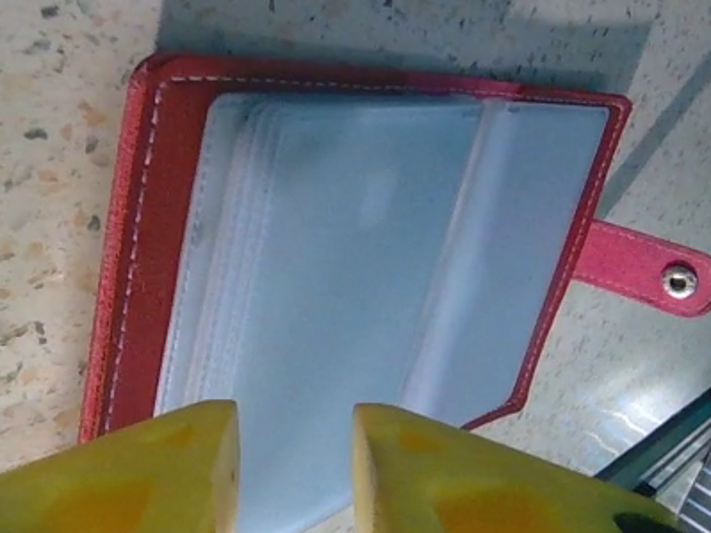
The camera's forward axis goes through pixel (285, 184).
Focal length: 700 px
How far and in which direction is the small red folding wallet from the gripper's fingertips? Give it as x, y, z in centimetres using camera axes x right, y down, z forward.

(0.7, -2.5, 2.6)

